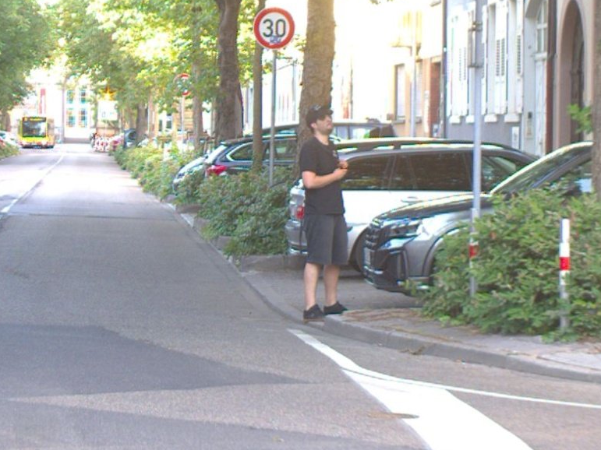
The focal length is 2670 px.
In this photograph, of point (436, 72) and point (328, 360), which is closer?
point (328, 360)

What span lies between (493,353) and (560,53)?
32.5 meters

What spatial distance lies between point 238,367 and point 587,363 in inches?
96.5

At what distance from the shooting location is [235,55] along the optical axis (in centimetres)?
6072

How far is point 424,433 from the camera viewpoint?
1438cm

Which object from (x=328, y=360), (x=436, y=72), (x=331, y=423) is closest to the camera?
(x=331, y=423)

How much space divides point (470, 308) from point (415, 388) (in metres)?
4.11

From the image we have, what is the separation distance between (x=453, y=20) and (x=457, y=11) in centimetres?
142

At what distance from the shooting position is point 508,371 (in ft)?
62.5

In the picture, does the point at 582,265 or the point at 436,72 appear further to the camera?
the point at 436,72

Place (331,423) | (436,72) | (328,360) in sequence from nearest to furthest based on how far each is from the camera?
(331,423), (328,360), (436,72)

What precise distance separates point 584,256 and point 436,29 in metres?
47.7

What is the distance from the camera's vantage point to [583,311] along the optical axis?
1952cm

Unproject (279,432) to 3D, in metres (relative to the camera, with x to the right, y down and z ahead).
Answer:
(-0.11, 1.10, 14.32)

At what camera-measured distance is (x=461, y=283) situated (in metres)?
21.2

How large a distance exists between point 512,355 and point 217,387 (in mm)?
3243

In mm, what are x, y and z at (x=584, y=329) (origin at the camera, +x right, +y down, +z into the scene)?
(2076, 759, 19799)

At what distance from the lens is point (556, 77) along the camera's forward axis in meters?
51.6

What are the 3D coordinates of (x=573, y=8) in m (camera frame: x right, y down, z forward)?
(4.89, -3.87, 48.30)

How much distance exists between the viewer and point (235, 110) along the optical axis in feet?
199

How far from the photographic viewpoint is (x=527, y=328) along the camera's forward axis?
20052 mm

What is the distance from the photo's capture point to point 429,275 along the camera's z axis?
23.0 metres
